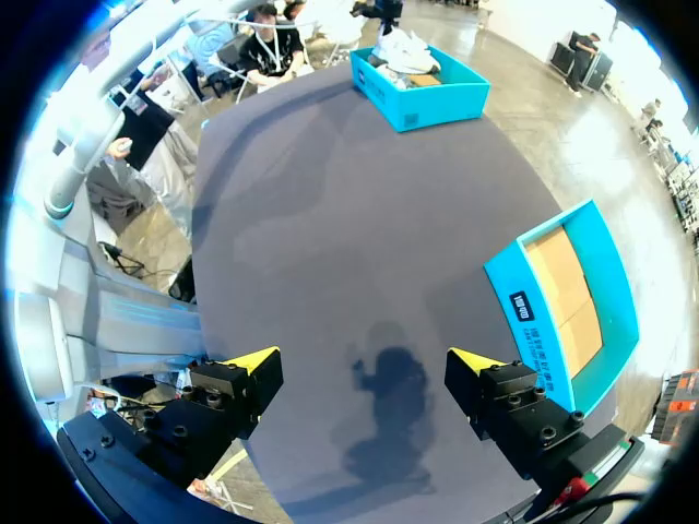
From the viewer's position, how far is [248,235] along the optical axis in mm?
494

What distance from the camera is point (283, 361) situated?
0.410 meters

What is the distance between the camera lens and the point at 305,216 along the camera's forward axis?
49.2 centimetres

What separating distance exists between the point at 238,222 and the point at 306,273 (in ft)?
0.791

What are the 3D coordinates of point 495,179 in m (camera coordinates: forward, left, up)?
(0.483, -0.329, 0.225)

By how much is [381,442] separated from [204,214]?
0.719 meters

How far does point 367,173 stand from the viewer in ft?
1.676

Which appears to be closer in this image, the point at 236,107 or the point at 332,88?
the point at 332,88

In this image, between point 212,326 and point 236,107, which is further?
point 236,107

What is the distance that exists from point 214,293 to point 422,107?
0.691m

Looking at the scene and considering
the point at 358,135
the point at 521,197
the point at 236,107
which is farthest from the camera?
the point at 236,107

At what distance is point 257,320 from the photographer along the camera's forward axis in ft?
1.434

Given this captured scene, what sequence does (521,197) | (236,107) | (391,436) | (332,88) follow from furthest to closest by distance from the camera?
(236,107)
(332,88)
(521,197)
(391,436)

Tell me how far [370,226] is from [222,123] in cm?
79.7

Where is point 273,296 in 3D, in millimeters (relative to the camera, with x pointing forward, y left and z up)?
(448, 189, -58)

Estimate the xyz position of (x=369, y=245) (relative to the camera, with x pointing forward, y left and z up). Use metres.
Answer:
(0.461, -0.010, 0.047)

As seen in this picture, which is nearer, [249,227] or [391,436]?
[391,436]

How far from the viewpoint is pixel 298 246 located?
1.554 ft

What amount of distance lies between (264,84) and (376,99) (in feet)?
3.410

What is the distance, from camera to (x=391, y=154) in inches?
20.56

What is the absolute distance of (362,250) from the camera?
1.507ft

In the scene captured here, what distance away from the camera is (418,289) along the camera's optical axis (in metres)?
0.428

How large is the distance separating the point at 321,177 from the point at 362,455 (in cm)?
62.6
